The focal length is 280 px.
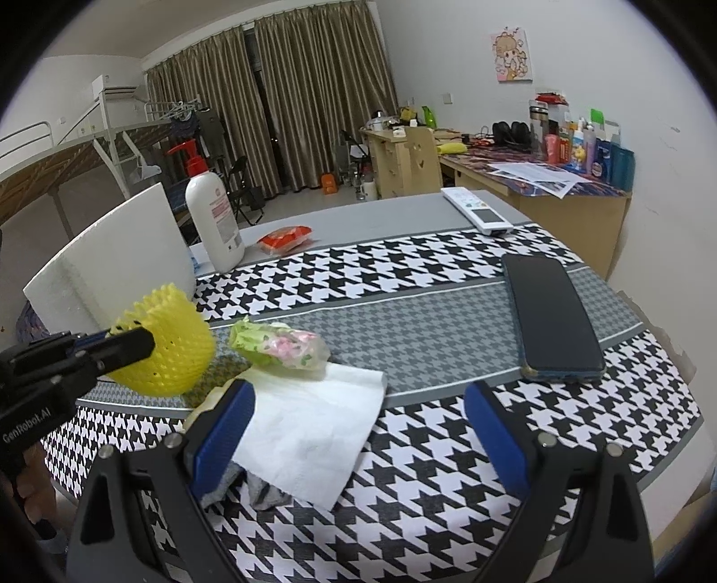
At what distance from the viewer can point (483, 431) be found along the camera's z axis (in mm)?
91

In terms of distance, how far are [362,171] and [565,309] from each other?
2.997 m

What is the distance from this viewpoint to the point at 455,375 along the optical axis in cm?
18.4

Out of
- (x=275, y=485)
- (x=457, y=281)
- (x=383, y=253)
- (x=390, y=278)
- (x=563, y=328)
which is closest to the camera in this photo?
(x=275, y=485)

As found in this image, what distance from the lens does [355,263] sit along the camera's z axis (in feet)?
1.062

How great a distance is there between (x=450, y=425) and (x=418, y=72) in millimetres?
2937

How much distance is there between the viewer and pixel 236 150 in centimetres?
304.9

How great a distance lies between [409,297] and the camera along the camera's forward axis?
26.0 centimetres

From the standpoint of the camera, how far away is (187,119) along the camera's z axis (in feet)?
6.403

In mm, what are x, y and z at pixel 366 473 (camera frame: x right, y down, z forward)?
(4, 99, 141)

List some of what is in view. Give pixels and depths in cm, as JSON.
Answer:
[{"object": "phone screen", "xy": [551, 314], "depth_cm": 19.2}, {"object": "white tissue", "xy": [313, 425], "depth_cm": 15.6}]

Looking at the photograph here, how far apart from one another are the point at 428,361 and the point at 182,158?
437.2cm

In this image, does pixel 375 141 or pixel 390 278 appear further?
pixel 375 141

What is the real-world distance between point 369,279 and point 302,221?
0.770ft

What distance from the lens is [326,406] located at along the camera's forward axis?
6.59 inches

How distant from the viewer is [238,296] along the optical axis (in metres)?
0.311

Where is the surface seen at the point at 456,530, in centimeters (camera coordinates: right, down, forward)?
(5.2, 12.0, 10.3)
